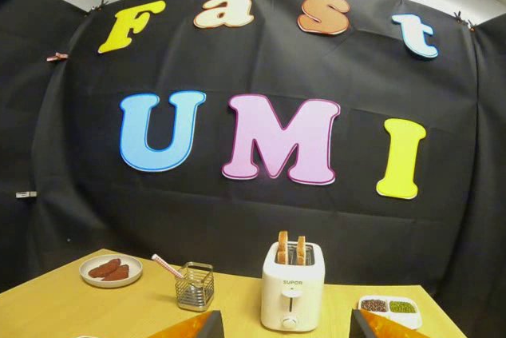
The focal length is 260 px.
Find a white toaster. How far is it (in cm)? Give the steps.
Pixel: (292, 282)
Opposite edges: (262, 286), (322, 287)
Size in the image = sqrt((322 - 262)^2 + (287 - 286)^2) = 60 px
Real size: about 11.5 cm
Depth = focal length * real size / size in the image = 260 * 11.5 / 60 = 49.8 cm
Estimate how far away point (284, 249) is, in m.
0.53
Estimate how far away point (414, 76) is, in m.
0.77
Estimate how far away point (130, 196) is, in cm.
79.5
